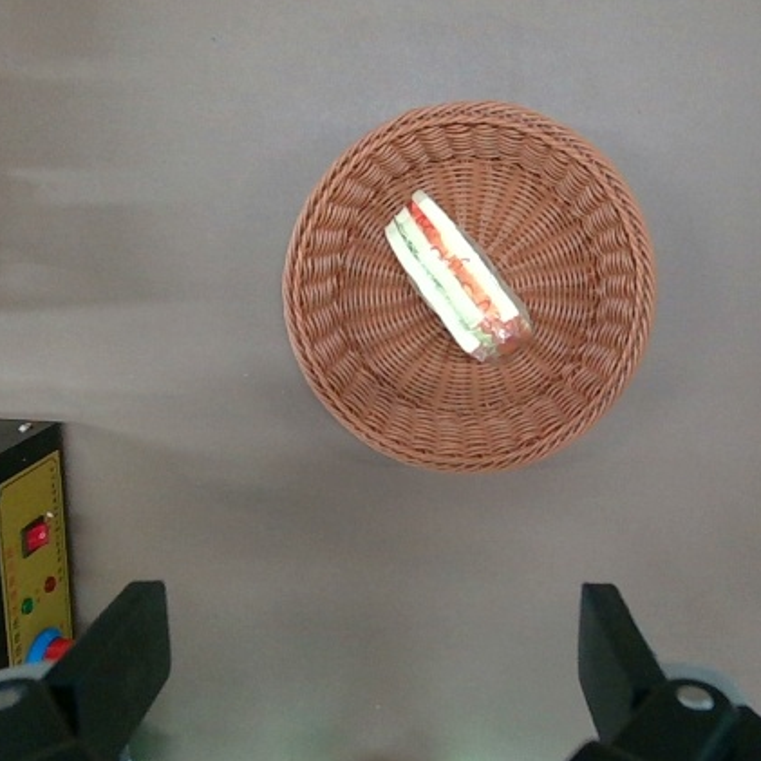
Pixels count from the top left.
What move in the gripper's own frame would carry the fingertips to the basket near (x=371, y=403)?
Left by 3.7 cm, then down by 5.0 cm, then forward by 43.4 cm.
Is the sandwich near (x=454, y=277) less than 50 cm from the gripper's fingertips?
Yes.
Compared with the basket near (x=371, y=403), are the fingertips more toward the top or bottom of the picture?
Bottom.
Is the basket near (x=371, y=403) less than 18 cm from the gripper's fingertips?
No.
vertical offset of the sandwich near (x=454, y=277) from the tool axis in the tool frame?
Up by 6.0 cm.
